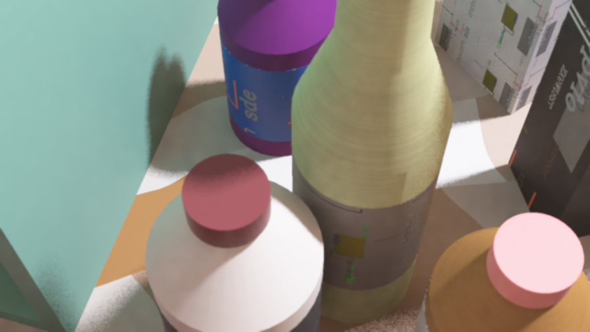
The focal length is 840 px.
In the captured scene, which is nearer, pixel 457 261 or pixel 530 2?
pixel 457 261

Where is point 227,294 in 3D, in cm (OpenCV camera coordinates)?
(-2.4, 4.5, 29.6)

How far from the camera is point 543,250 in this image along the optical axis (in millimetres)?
284

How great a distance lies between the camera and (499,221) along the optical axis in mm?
443

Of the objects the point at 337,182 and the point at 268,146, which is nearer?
the point at 337,182

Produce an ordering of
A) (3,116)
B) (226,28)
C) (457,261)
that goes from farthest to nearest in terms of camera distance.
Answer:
1. (226,28)
2. (457,261)
3. (3,116)

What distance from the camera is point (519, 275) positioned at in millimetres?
279

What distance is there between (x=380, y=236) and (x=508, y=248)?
6.4cm

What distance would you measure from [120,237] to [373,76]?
0.214 metres

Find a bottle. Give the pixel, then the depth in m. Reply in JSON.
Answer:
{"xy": [509, 281], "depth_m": 0.279}

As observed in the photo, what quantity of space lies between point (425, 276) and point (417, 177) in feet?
0.437

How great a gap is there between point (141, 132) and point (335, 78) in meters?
0.183

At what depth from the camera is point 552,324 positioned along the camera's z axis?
11.57 inches

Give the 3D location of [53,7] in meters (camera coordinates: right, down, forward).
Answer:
(-0.089, -0.058, 0.311)

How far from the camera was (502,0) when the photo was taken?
0.433 meters

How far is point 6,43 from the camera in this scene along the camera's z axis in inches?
11.22

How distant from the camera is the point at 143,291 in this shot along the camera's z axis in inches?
16.62

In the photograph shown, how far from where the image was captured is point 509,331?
0.295m
